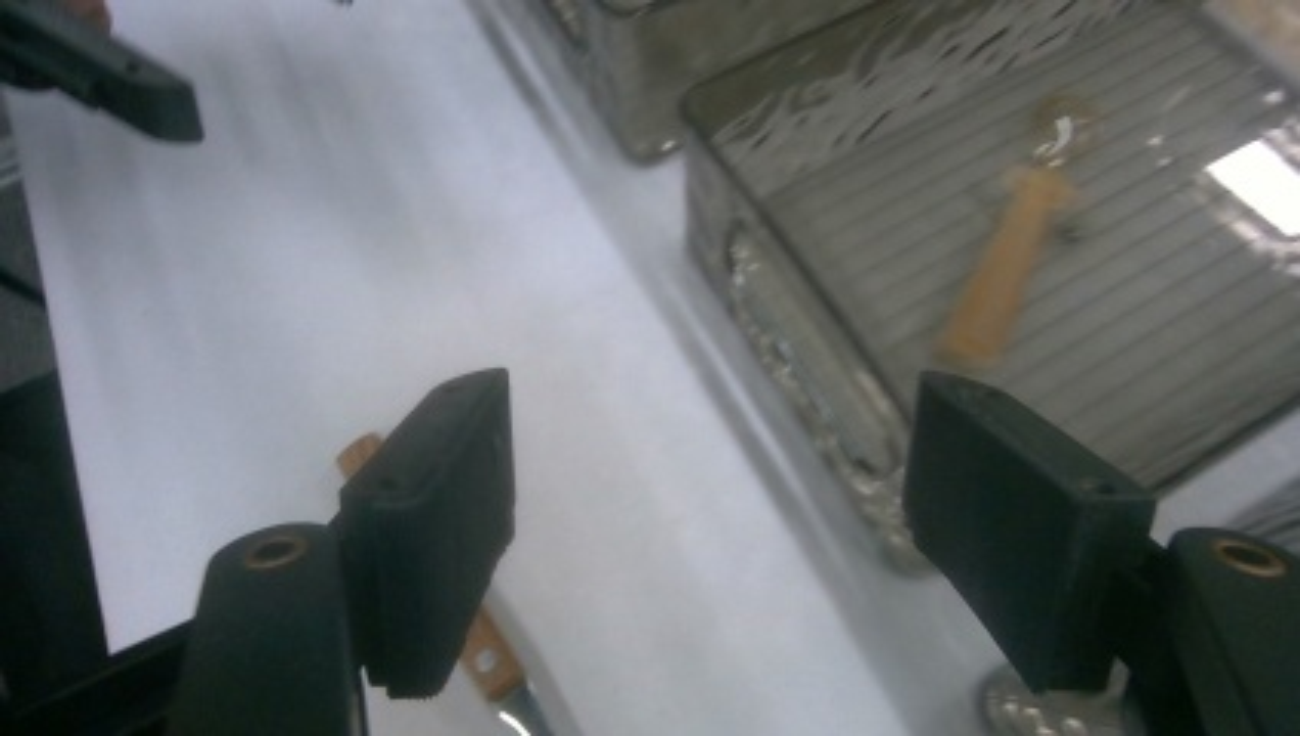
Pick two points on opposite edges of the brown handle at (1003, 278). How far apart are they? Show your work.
Actual size ≈ 8.1 cm
Edge pixels: (962, 363), (1056, 170)
Size in the image = √((1056 − 962)² + (363 − 170)²) = 215 px
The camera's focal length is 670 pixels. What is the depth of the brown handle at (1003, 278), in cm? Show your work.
Depth = focal length × actual size / size in the image = 670 × 8.1 / 215 = 25.2 cm
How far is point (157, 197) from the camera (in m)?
0.280
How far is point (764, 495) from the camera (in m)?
0.227
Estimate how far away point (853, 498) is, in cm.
21.8
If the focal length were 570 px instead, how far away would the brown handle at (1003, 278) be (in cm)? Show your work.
Depth = focal length × actual size / size in the image = 570 × 8.1 / 215 = 21.5 cm
